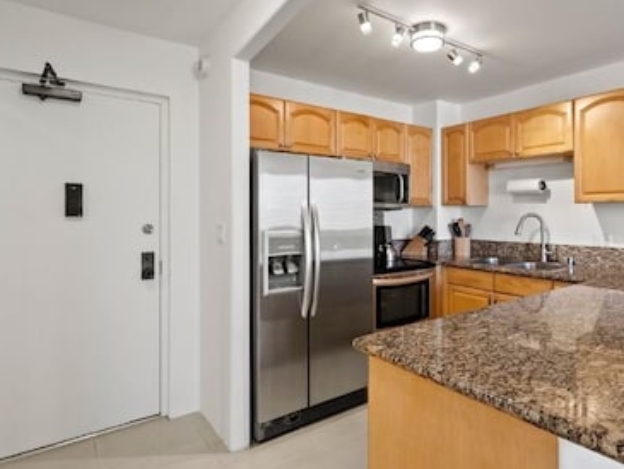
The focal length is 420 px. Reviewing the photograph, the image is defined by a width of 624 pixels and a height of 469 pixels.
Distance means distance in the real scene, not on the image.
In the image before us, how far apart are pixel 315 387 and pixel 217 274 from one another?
932 millimetres

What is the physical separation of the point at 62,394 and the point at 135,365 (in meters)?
0.38

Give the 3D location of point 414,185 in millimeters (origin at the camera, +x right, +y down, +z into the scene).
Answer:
(947, -446, 3660)

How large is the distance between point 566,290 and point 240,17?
2139 millimetres

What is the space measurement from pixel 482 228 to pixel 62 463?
3378mm

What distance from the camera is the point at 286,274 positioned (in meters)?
2.58

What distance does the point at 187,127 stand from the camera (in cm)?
282

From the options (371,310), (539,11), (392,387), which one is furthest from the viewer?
(371,310)

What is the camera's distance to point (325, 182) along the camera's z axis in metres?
2.68

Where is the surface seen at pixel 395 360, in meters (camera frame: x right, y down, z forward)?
(0.22, 0.32, 1.06)

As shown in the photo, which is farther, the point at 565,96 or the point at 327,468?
the point at 565,96

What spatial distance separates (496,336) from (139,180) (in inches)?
90.7

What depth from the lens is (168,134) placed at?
2782mm

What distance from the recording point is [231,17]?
2320mm

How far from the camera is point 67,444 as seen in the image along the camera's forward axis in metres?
2.62

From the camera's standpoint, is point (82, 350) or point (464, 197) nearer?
point (82, 350)

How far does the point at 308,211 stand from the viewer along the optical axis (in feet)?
8.54

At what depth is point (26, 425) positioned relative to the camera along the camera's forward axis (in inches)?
100

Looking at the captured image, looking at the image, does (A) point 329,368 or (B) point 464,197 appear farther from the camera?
(B) point 464,197

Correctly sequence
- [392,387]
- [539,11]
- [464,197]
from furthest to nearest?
1. [464,197]
2. [539,11]
3. [392,387]

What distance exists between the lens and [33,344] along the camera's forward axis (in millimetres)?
2542

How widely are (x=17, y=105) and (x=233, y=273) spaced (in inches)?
57.1

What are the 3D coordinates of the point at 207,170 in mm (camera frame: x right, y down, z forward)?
(-626, -413, 2727)
